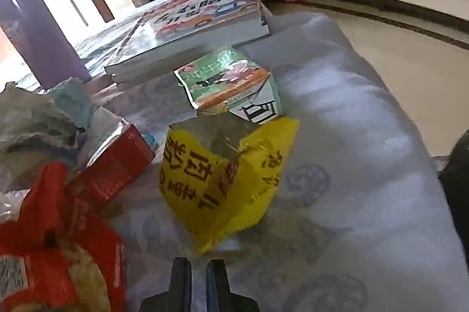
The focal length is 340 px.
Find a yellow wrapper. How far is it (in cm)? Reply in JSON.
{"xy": [221, 168], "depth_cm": 11.6}
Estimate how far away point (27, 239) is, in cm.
11.7
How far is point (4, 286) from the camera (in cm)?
10.4
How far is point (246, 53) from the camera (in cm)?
23.4
